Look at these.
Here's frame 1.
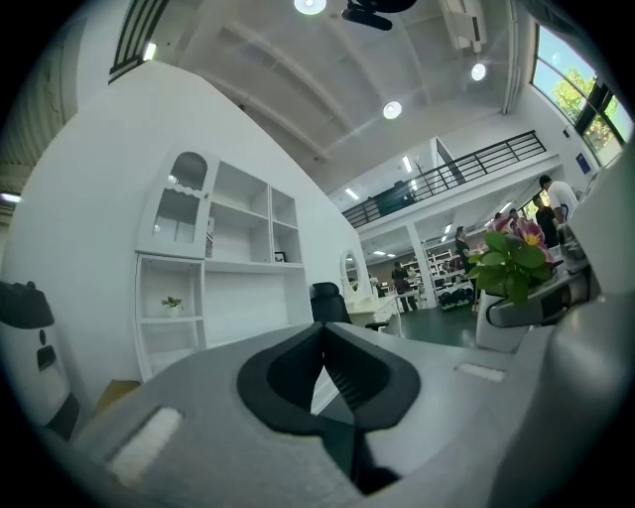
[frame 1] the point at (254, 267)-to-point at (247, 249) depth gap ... 0.18 m
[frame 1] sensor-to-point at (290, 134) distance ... 4.12 m
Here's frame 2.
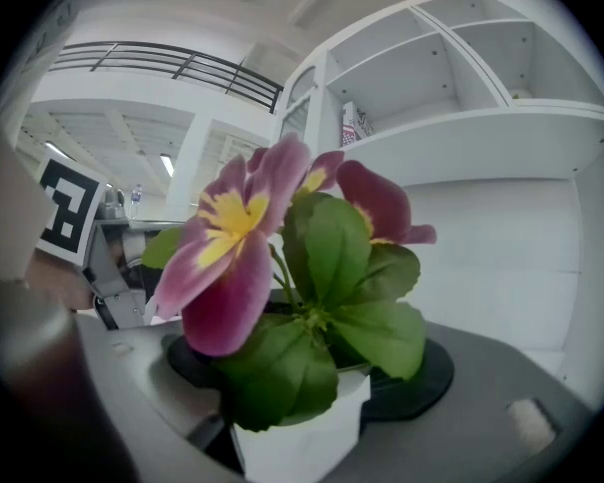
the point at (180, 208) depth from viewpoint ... 1.34 m
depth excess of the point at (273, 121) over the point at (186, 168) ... 0.45 m
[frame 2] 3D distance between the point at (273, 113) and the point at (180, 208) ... 1.91 m
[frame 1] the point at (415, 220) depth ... 3.67 m
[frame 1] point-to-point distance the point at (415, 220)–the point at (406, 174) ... 2.12 m
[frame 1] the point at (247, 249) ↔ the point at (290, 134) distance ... 4.90 m
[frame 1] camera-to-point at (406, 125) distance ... 3.59 m
